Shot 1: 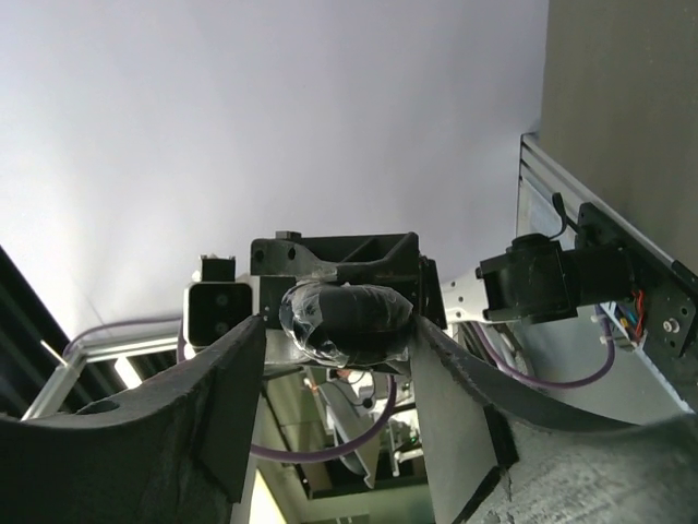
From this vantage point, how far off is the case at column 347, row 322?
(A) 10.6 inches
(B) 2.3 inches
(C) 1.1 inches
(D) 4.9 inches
D
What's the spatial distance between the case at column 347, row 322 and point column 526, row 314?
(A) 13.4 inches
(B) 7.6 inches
A
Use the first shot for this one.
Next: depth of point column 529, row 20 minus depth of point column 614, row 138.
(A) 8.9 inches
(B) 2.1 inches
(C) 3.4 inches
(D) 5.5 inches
D
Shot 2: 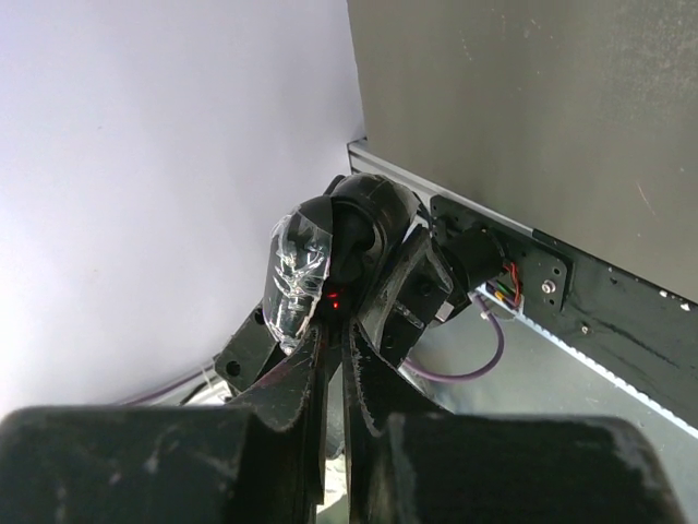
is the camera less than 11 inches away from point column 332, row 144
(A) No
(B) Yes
A
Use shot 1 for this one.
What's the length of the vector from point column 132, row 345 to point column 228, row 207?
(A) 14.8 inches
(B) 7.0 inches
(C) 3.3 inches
A
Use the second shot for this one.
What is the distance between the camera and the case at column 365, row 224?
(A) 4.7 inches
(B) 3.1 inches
A
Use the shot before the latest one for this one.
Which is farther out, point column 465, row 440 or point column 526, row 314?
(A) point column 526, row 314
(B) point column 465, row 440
A
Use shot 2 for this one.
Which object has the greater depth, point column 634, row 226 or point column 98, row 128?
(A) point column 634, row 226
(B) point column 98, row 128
B
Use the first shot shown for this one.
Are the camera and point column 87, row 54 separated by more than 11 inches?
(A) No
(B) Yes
B
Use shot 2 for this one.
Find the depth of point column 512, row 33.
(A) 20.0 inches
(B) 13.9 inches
B
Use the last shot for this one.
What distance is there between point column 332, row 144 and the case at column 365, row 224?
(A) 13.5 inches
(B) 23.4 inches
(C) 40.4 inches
B
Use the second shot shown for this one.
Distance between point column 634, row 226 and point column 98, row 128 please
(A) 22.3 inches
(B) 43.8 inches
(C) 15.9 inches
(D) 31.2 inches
A
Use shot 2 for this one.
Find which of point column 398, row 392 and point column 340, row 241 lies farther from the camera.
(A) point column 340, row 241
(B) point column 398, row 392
A
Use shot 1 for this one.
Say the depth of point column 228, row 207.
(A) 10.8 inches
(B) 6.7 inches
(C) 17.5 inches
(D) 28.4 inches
D
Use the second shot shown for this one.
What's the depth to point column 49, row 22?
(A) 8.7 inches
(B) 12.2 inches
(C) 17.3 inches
C
